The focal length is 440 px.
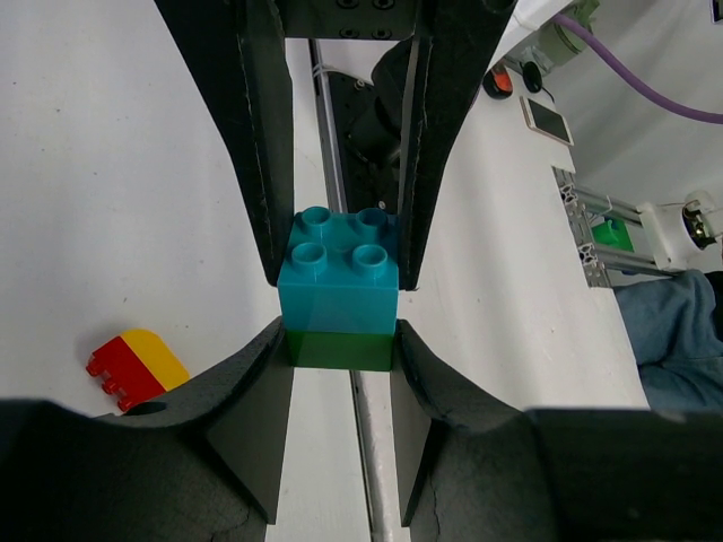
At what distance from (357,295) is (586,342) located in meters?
0.698

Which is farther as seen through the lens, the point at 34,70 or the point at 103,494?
the point at 34,70

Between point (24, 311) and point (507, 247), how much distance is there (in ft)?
1.905

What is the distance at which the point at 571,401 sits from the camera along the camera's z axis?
24.65 inches

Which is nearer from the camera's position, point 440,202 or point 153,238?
point 153,238

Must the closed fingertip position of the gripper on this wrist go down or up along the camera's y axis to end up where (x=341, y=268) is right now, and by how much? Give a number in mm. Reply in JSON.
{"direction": "up", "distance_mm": 19}

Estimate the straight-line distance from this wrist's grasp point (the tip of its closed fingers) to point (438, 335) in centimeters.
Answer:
38.4

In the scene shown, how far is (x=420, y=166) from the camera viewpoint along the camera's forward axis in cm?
10.0

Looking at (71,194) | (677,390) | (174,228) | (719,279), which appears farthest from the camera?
(719,279)

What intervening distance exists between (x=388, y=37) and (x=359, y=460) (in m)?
0.359

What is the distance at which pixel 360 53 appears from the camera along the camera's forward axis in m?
0.588

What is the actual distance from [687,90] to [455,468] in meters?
1.424

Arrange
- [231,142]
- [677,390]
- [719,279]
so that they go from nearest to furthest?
[231,142], [677,390], [719,279]

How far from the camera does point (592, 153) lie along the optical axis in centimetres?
141.6

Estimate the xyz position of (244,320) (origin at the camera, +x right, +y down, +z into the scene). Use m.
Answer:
(-0.099, 0.040, 0.381)

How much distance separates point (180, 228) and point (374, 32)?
29.0 centimetres

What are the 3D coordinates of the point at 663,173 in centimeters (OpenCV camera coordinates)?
(94.0, -31.1, 135.3)

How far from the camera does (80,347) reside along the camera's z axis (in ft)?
0.998

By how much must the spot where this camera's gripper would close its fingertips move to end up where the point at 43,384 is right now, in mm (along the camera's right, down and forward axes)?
(-201, 55, 136)

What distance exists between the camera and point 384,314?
0.119 meters

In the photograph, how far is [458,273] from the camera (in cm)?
57.6

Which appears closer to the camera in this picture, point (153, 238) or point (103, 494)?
point (103, 494)

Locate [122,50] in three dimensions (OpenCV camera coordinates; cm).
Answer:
(-21.6, -20.3, 39.7)

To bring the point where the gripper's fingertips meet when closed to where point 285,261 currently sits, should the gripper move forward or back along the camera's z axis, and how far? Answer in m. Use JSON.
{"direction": "back", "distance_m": 0.031}

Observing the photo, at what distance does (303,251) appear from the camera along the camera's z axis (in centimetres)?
11.7

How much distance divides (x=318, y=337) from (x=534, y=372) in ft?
1.802

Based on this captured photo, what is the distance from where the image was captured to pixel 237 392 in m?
0.084
